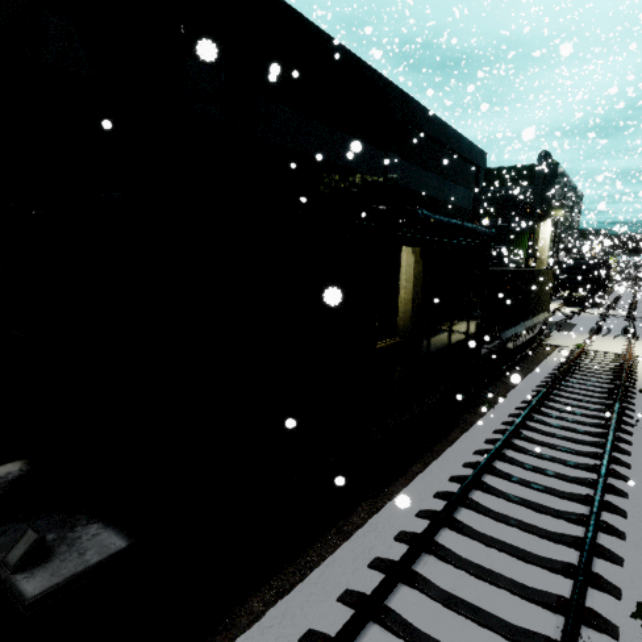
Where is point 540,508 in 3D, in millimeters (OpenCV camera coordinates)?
(3995, 3403, 7269)

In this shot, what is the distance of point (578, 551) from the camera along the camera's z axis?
6.21 m

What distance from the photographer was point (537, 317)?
2116 cm

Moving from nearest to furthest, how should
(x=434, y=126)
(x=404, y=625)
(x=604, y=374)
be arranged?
(x=404, y=625)
(x=604, y=374)
(x=434, y=126)

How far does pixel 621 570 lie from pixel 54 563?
23.9ft

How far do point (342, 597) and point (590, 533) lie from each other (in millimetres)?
4021

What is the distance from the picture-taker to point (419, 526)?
6841 millimetres

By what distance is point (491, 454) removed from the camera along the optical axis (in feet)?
29.0

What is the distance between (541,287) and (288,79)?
16.4m

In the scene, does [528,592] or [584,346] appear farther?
[584,346]

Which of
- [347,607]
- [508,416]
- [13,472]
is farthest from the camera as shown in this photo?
[508,416]

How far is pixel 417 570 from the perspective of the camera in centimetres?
585

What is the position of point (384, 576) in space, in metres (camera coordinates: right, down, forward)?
(0.86, 3.35, 5.36)

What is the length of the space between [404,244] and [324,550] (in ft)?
17.6

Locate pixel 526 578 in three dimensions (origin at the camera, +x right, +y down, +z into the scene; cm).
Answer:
(295, 367, 570)

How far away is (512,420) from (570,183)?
174 feet

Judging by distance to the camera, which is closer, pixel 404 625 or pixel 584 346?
pixel 404 625

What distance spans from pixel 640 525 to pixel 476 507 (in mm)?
2841

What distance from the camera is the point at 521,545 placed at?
639cm

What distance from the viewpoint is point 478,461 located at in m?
8.75

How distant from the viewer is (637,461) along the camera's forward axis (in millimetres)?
9255

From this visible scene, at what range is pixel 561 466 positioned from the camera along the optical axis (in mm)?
8947
